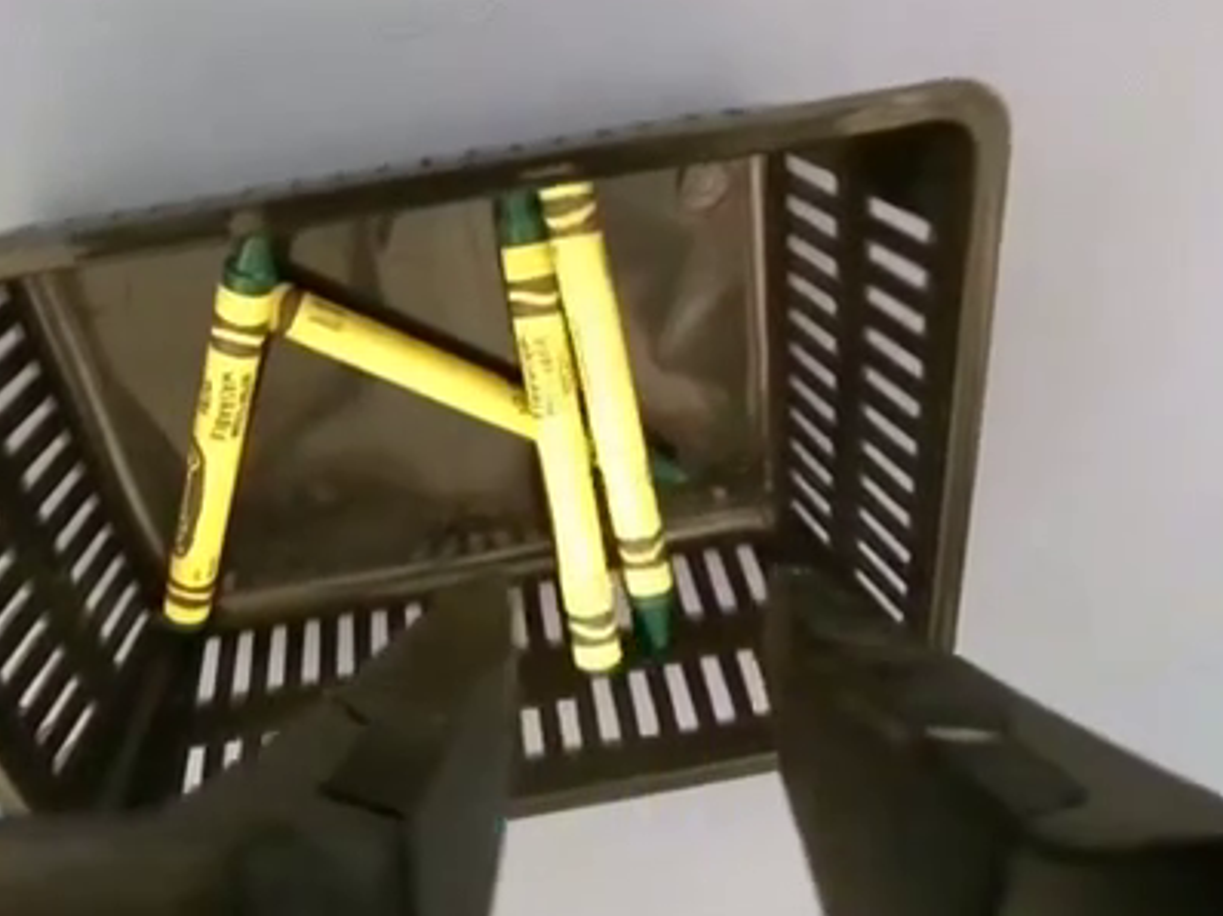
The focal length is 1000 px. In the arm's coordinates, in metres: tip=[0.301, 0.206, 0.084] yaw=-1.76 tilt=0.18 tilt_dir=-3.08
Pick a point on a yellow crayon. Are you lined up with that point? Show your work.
Yellow crayon: pixel (588, 293)
Where the gripper would land: (597, 357)
Offset right in the image ~ -0.001 m
Offset up in the image ~ 0.010 m
Image right, in the arm's axes = (cos(yaw), sin(yaw)) = (cos(-1.76), sin(-1.76)) = (-0.188, -0.982)
Image up, in the arm's axes = (-sin(yaw), cos(yaw)) = (0.982, -0.188)
Move = offset right * image right + offset up * image up = -0.001 * (-0.188, -0.982) + 0.010 * (0.982, -0.188) = (0.010, -0.001) m
Goal = tip + move = (0.301, 0.206) + (0.010, -0.001) = (0.311, 0.205) m
Length of the move = sqrt(0.010**2 + (-0.001)**2) = 0.010 m
Lined up (within 0.02 m)? 0.010 < 0.02, so yes
